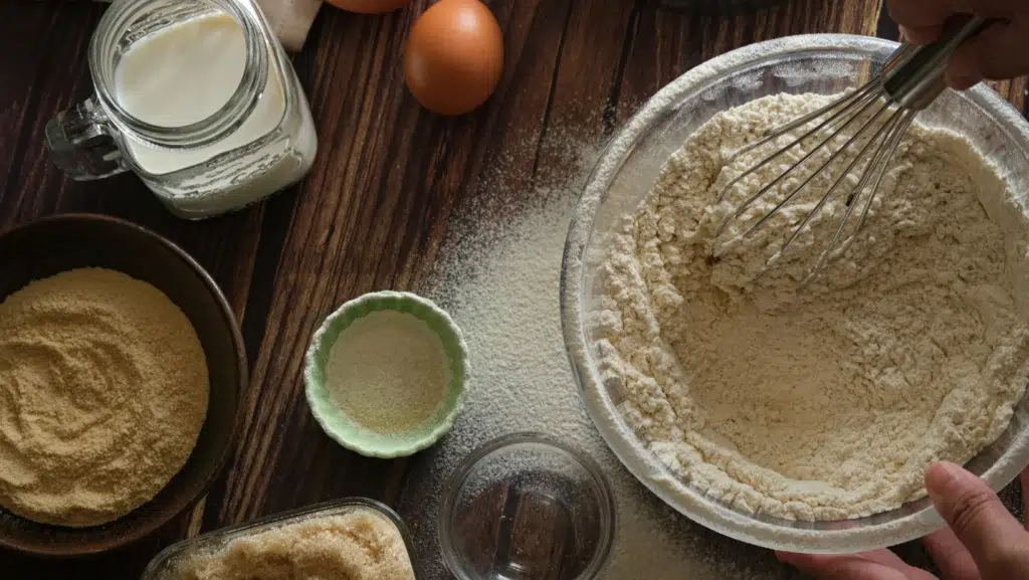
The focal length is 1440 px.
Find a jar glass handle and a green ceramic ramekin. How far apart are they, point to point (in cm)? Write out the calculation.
Jar glass handle: at (83, 143), depth ≈ 62.0 cm
Green ceramic ramekin: at (341, 419), depth ≈ 66.1 cm
Offset across the image ≈ 16.1 cm
Depth offset = 66.1 - 62.0 = 4.1 cm
Total distance = √(offset across the image² + depth offset²) = √(16.1² + 4.1²) = 16.6 cm
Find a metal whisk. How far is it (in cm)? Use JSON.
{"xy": [877, 128], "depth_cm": 61.9}
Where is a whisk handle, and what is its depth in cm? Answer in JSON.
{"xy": [928, 64], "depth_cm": 54.3}
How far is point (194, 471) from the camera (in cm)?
63.7
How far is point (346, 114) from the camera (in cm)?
68.8
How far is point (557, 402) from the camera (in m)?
0.67
